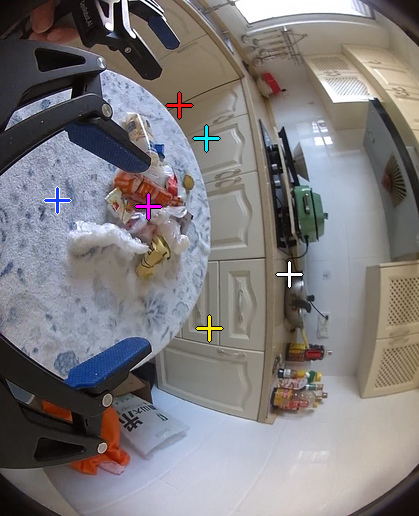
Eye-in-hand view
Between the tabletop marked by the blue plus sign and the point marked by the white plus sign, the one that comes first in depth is the tabletop marked by the blue plus sign.
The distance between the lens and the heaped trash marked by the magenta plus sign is 31.2 cm.
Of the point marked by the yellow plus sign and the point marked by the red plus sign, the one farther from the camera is the point marked by the red plus sign.
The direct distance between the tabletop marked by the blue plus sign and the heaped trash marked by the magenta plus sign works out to 15.1 cm.
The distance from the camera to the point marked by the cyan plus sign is 100.1 cm.
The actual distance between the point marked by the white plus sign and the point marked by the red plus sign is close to 141.5 cm.
